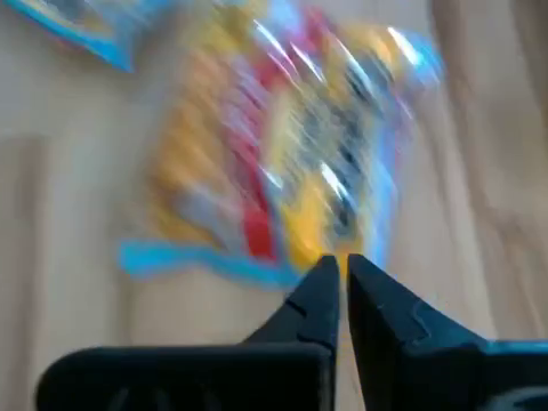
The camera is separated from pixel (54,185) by 0.211 meters.
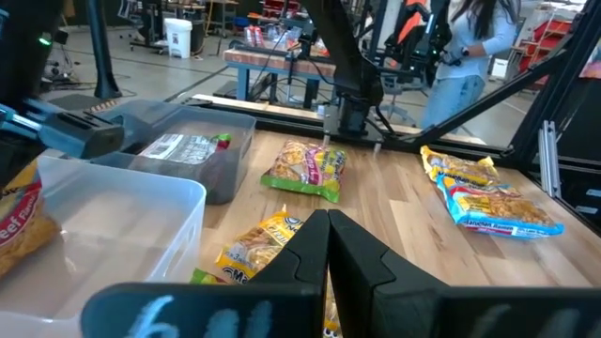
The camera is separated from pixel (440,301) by 0.038 meters.
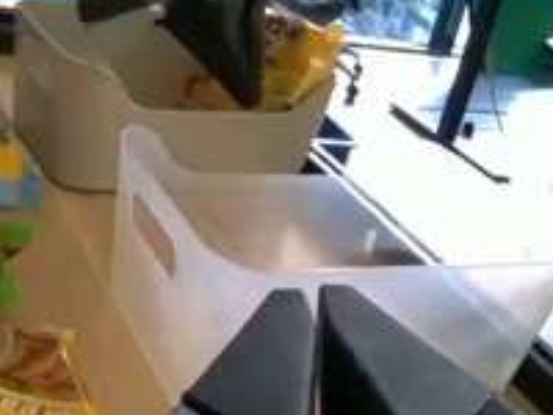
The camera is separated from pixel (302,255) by 0.515 meters.
